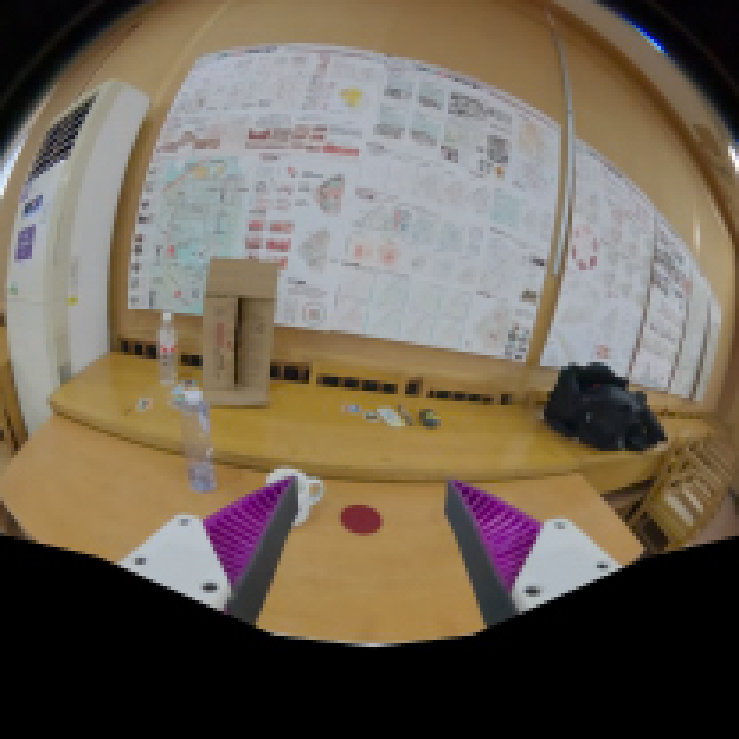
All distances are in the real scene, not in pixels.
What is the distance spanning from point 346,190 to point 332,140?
0.203 m

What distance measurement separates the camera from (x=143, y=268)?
898 mm

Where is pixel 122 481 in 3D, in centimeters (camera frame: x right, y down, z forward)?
(-55.6, 25.4, 48.8)

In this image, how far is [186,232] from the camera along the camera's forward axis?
889 millimetres

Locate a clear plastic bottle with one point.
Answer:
(193, 438)

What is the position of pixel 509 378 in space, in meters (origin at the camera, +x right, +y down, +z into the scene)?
(0.611, 0.040, 1.260)

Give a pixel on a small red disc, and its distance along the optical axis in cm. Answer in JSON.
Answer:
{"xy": [360, 520], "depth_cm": 61.0}

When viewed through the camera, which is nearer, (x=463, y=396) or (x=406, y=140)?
(x=406, y=140)

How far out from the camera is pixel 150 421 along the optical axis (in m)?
0.657

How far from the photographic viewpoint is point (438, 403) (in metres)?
1.154

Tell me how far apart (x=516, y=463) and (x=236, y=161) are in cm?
134.8

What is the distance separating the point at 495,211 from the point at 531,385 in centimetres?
77.9

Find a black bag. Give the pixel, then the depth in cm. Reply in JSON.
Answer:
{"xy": [605, 406], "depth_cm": 89.8}

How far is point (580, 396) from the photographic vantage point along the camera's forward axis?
0.944 meters

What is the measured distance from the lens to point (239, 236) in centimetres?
92.7

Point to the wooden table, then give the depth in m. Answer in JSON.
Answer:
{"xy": [367, 573], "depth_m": 0.477}

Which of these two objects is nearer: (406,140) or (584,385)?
(406,140)

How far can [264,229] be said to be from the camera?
3.053 feet

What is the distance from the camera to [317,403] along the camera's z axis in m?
0.976

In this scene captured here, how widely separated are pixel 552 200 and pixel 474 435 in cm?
101.8

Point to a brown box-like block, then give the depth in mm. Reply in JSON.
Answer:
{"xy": [239, 328], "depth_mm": 891}

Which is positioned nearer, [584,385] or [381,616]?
[381,616]
